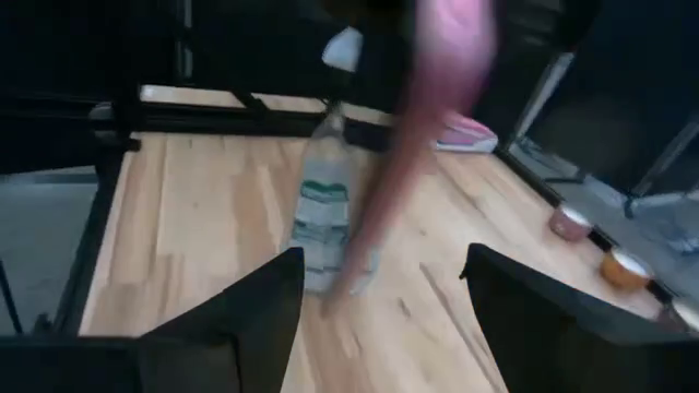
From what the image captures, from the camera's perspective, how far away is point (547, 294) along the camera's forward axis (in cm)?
7.2

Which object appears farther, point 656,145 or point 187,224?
point 656,145

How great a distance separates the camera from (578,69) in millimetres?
2563

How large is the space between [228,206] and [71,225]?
3.812ft

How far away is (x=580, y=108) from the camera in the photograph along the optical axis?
8.528 feet

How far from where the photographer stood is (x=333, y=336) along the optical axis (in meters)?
0.356

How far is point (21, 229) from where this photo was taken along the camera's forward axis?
3.954 feet

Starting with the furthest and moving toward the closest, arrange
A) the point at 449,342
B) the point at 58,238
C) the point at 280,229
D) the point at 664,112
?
the point at 664,112 → the point at 58,238 → the point at 280,229 → the point at 449,342

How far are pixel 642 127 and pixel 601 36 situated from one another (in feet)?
2.227

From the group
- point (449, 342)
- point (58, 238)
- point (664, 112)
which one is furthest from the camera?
point (664, 112)

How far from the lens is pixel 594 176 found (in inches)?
102.44

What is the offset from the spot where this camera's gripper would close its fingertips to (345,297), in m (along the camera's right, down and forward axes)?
(-0.015, 0.092, 0.288)

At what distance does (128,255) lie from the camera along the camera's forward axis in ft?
1.235

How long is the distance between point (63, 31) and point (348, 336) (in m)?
0.546

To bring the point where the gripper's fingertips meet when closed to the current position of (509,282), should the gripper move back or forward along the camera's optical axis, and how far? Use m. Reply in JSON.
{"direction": "back", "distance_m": 0.028}

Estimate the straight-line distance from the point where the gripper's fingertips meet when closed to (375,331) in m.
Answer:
0.289

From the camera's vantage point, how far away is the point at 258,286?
0.251 ft

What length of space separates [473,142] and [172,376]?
2.627 ft

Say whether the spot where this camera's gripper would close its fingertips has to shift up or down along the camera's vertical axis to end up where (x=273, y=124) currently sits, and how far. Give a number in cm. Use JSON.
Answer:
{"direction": "up", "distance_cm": 15.4}

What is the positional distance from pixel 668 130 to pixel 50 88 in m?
2.974

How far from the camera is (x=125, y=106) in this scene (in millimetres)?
535

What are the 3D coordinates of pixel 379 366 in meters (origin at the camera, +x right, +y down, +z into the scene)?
(0.029, 0.162, 0.341)

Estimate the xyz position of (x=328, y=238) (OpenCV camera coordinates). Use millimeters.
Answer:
(-21, 38, 339)

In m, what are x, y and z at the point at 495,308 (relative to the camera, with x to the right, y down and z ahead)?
(0.036, 0.027, 0.088)

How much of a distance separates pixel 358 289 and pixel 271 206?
173mm

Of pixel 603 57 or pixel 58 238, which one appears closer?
pixel 58 238

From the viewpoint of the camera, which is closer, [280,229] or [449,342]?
[449,342]
